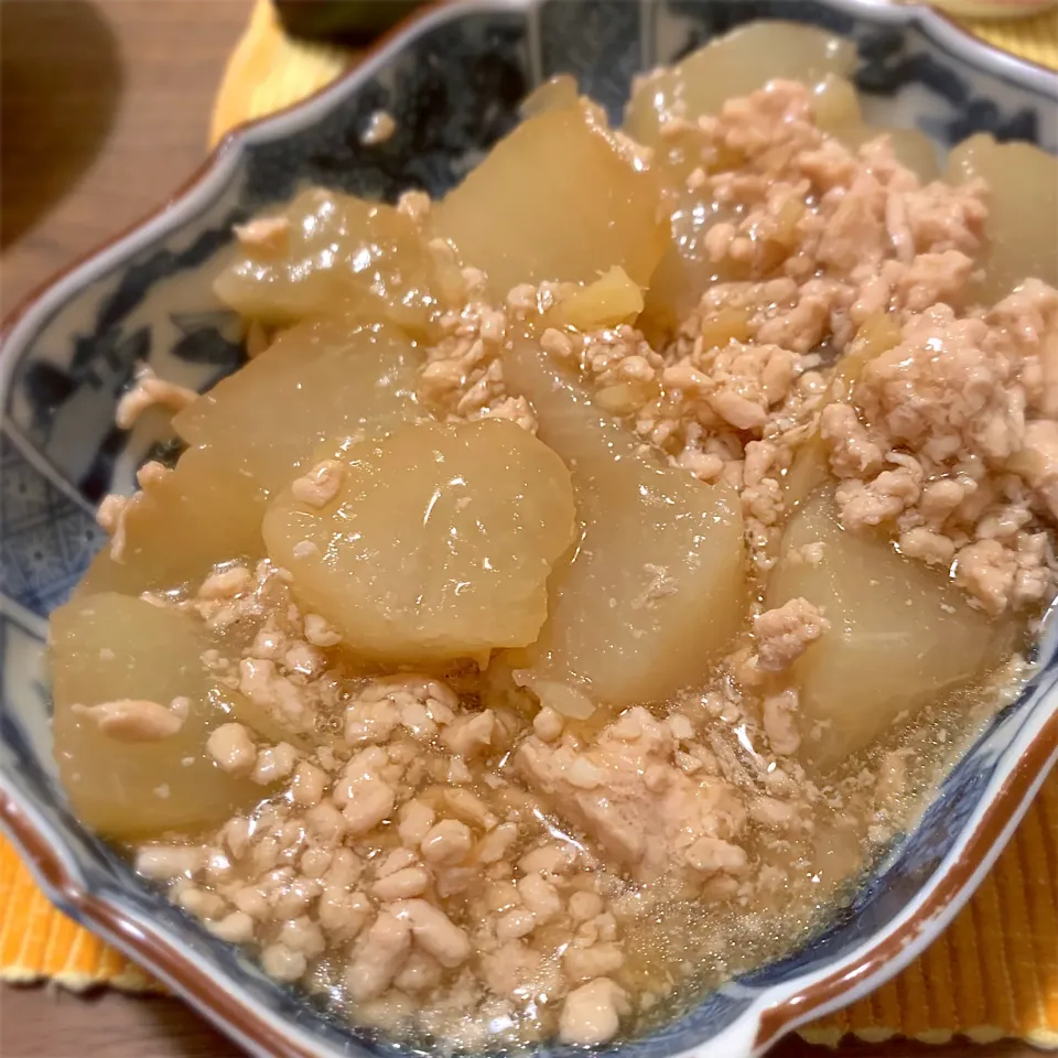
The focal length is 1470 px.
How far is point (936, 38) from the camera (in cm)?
28.6
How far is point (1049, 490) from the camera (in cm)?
22.5
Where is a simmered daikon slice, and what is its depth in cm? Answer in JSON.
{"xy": [629, 558], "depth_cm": 22.6}
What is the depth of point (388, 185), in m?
0.296
